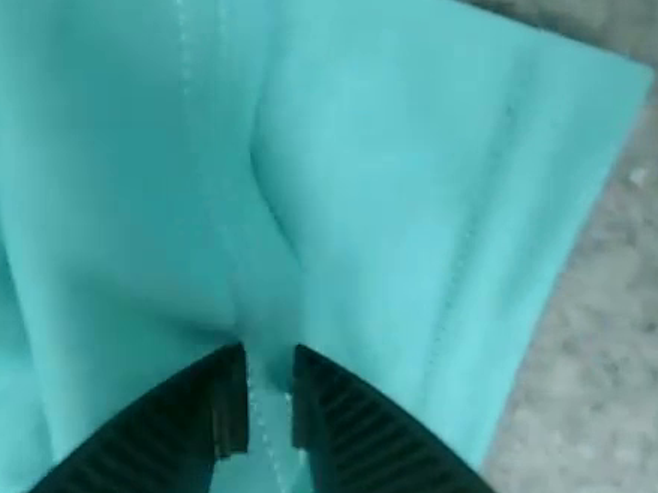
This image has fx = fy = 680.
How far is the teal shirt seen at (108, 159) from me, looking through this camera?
Around 11.2 centimetres.
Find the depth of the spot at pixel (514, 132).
Around 11.8 centimetres.
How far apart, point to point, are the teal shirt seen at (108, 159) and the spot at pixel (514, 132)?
Around 6.9 centimetres.
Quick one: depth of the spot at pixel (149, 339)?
Around 12.6 centimetres.
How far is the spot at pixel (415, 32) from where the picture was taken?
Around 10.9 centimetres.
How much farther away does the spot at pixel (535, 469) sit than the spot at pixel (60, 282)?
Around 3.4 centimetres.
